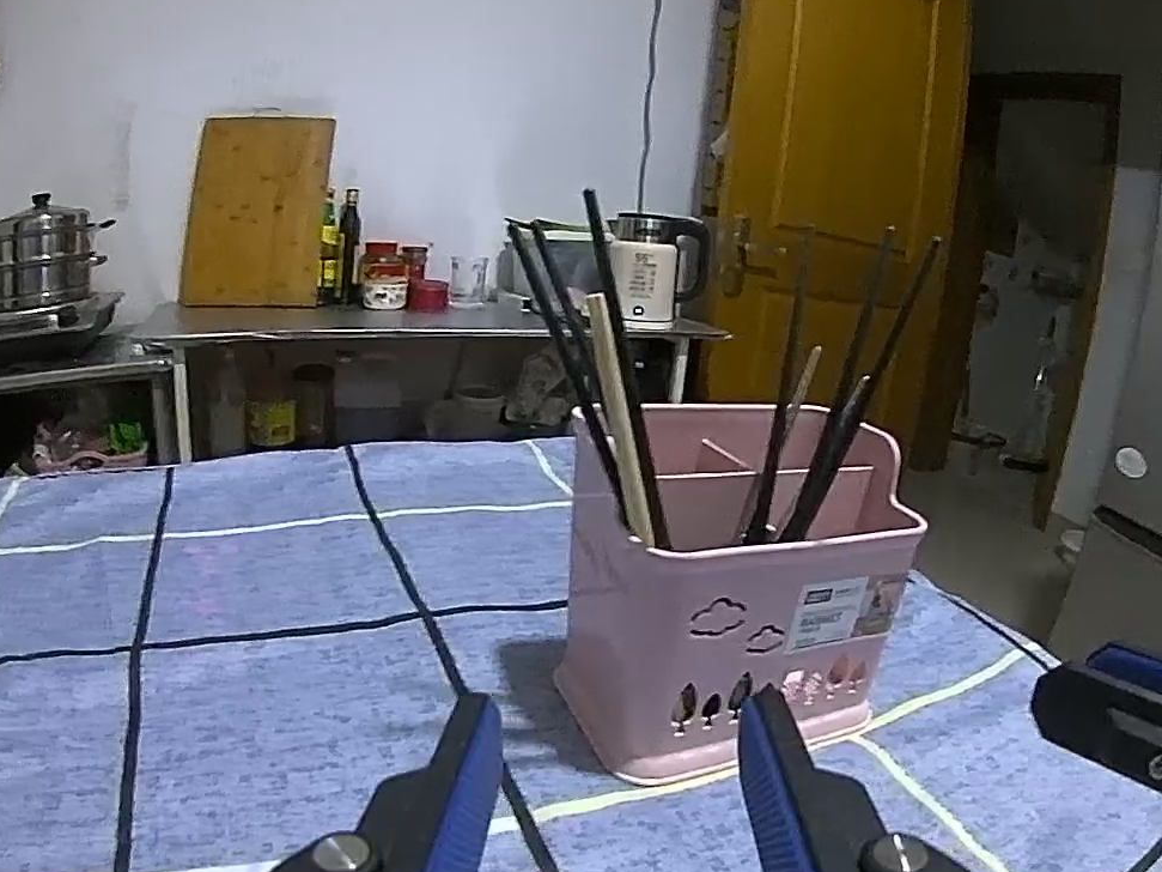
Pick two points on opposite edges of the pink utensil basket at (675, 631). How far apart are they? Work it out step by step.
Physical size ~ 17.5 cm
Opposite edges: (727, 763), (754, 405)
Apparent size = sqrt((754 - 727)**2 + (763 - 405)**2) = 359 px
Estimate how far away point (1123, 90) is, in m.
2.048
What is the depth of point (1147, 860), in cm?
25.1
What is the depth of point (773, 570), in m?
0.282
